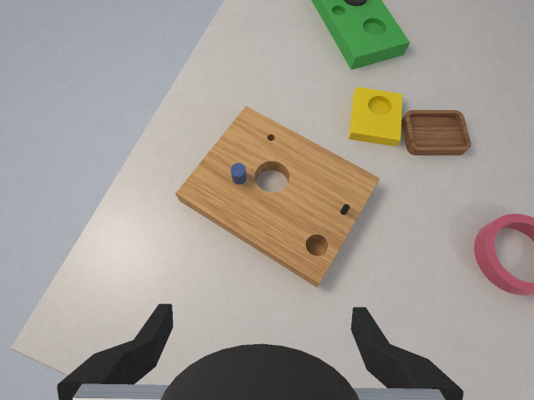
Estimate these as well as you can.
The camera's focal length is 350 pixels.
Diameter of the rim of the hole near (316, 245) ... 3 cm
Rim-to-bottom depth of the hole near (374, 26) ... 1 cm
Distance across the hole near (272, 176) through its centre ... 5 cm
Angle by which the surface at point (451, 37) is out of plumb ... 90°
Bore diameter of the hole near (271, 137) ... 1 cm
